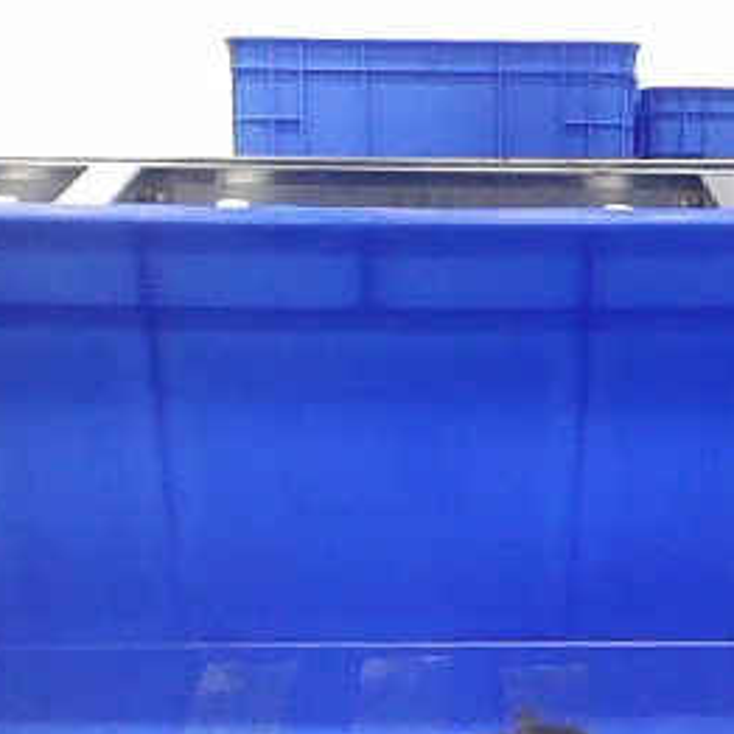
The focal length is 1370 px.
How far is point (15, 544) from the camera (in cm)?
46.0
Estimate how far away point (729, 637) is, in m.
0.48
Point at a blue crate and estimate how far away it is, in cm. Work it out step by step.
Position in the image: (315, 99)
Edges: (236, 96), (634, 99)
Apparent span = sqrt((634 - 236)^2 + (99 - 96)^2) = 398 px
Real span ≈ 36.4 cm
Distance from the camera = focal length * real span / apparent span = 1370 * 36.4 / 398 = 125.3 cm
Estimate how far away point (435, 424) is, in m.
0.44
